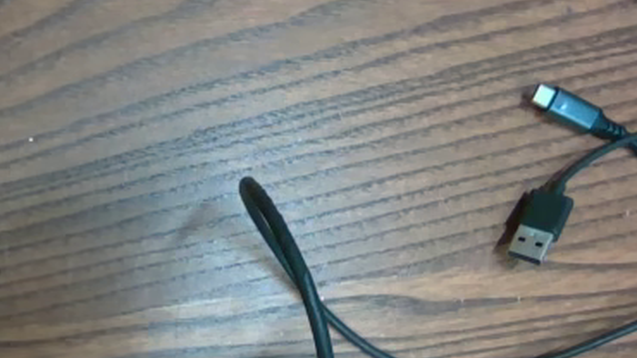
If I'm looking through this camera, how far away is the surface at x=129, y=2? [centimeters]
About 19.9 cm.

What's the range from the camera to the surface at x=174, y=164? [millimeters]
About 193 mm.

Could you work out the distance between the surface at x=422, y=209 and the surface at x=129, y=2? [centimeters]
About 13.2 cm.

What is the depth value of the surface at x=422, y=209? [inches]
About 8.6 in.

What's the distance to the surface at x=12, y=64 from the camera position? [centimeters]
About 18.2 cm.

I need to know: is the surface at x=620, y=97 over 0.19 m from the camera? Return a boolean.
True

